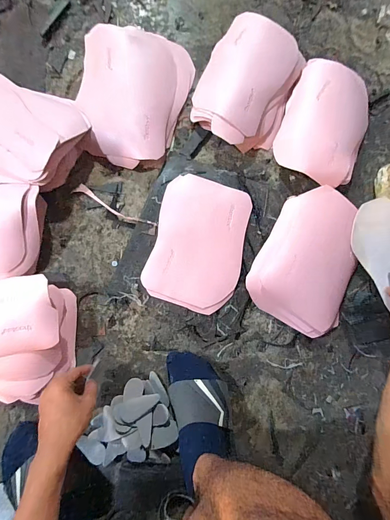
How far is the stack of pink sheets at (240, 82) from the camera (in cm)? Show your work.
Edge pixels: (274, 21), (222, 140)
Physical size ≈ 28.5 cm
Apparent size = √((274 - 222)² + (140 - 21)²) = 130 px
Focal length ≈ 280 px
Distance = focal length × physical size / apparent size = 280 × 28.5 / 130 = 61.4 cm
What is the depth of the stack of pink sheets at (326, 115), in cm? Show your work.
Edge pixels: (344, 65), (306, 176)
Physical size ≈ 26.1 cm
Apparent size = √((344 - 306)² + (176 - 65)²) = 117 px
Distance = focal length × physical size / apparent size = 280 × 26.1 / 117 = 62.5 cm
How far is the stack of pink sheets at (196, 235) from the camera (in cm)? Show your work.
Edge pixels: (216, 182), (181, 307)
Physical size ≈ 26.5 cm
Apparent size = √((216 - 181)² + (307 - 182)²) = 130 px
Distance = focal length × physical size / apparent size = 280 × 26.5 / 130 = 57.1 cm
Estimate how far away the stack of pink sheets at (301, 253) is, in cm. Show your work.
Edge pixels: (344, 195), (277, 319)
Physical size ≈ 29.3 cm
Apparent size = √((344 - 277)² + (319 - 195)²) = 141 px
Distance = focal length × physical size / apparent size = 280 × 29.3 / 141 = 58.2 cm
